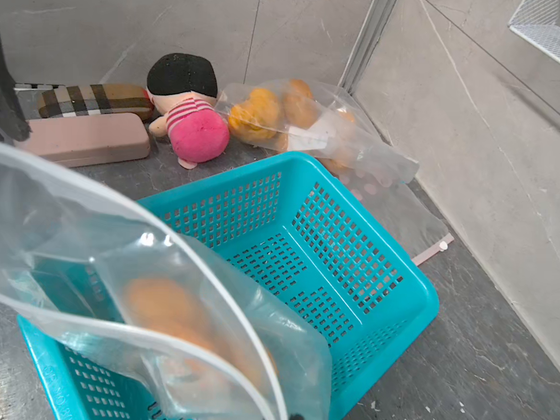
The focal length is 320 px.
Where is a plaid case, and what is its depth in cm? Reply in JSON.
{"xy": [91, 99], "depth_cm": 48.8}
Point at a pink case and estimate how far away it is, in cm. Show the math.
Position in the image: (94, 139)
Edges: (81, 115), (85, 165)
Size in pixels = sqrt((85 - 81)^2 + (165 - 115)^2) = 50 px
True size: about 7.5 cm
Distance from the camera = focal length * true size / size in pixels = 320 * 7.5 / 50 = 48.0 cm
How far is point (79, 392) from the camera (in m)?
0.221
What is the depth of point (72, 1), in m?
0.515
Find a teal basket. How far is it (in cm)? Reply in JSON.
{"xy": [273, 213], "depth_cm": 47.0}
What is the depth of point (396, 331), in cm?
33.5
